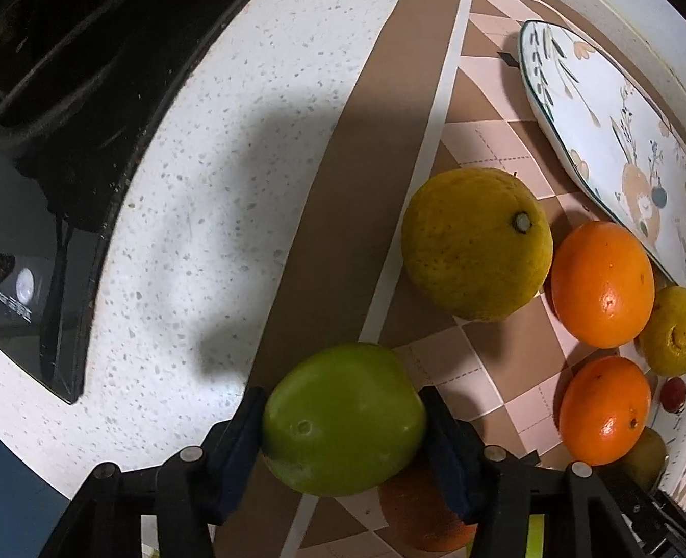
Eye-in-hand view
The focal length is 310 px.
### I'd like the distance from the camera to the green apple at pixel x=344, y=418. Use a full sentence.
The camera is separated from the green apple at pixel x=344, y=418 by 8.3 cm.

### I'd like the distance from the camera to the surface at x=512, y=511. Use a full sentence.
The camera is separated from the surface at x=512, y=511 by 4.5 cm.

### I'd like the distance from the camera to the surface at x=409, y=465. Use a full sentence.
The camera is separated from the surface at x=409, y=465 by 9.2 cm.

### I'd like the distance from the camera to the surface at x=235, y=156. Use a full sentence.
The camera is separated from the surface at x=235, y=156 by 13.0 cm.

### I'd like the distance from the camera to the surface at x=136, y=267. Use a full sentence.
The camera is separated from the surface at x=136, y=267 by 12.3 cm.

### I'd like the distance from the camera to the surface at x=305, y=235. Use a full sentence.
The camera is separated from the surface at x=305, y=235 by 13.0 cm.

